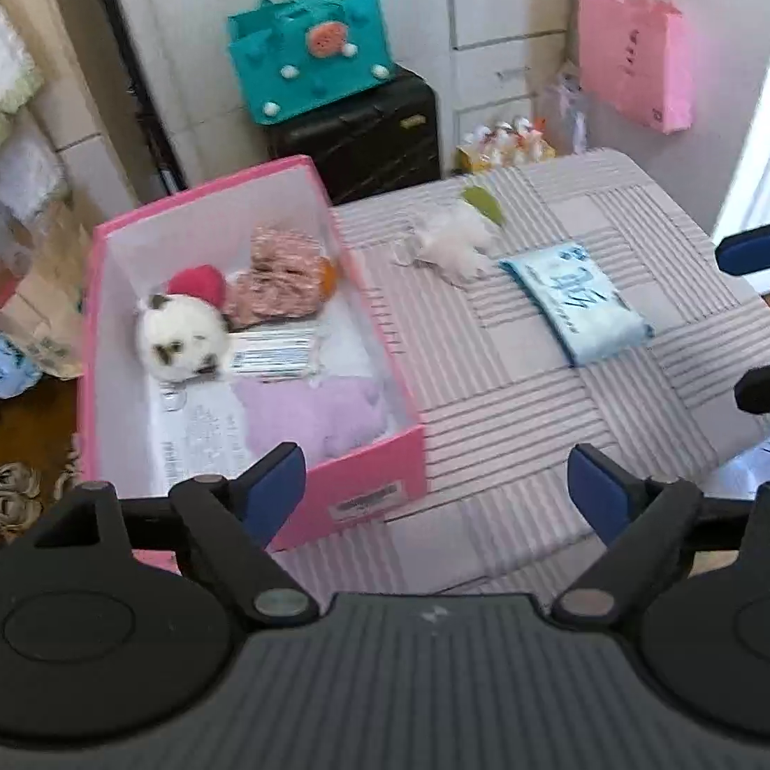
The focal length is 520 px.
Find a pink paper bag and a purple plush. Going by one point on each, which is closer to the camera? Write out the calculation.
Pink paper bag: pixel (636, 49), depth ~ 92.3 cm
Purple plush: pixel (332, 418), depth ~ 36.4 cm
Depths: 36.4 < 92.3
Closer to the camera: purple plush
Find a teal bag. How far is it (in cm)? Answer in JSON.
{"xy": [306, 52], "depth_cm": 83.8}
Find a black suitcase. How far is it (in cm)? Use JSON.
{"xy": [372, 143], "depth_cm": 99.4}
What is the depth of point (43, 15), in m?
0.714
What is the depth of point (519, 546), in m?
0.327
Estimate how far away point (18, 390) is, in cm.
99.0
